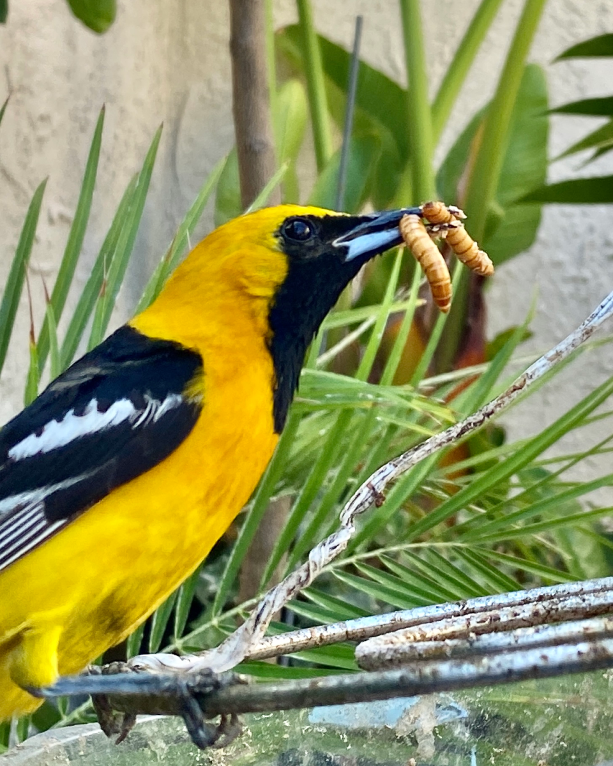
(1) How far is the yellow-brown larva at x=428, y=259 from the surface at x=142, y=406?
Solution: about 7.0 centimeters
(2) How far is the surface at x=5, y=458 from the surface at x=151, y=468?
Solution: about 3.9 centimeters
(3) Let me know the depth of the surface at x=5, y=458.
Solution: about 29.5 centimeters
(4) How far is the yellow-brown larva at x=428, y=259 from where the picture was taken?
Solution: about 25.9 centimeters
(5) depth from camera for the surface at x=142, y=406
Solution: about 28.4 centimeters
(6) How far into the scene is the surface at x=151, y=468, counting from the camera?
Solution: about 27.7 centimeters
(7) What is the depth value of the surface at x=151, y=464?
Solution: about 27.6 centimeters
